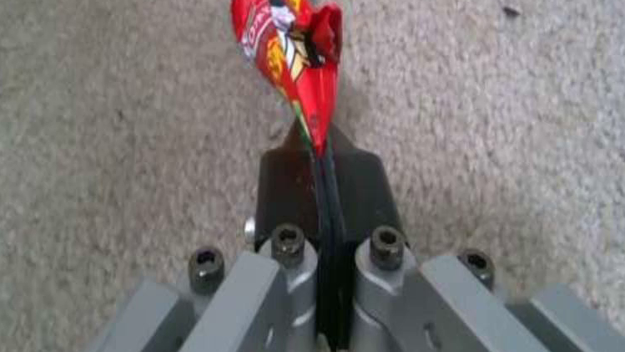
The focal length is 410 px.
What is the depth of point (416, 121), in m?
0.136
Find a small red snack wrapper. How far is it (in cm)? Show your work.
Position in the image: (291, 38)
Opposite edges: (245, 53), (339, 10)
Size in pixels = √((339 - 245)² + (53 - 10)²) = 103 px
Physical size ≈ 3.4 cm
Distance from the camera = focal length · physical size / size in pixels = 410 · 3.4 / 103 = 13.5 cm
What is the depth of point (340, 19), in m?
0.122
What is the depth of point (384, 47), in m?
0.146
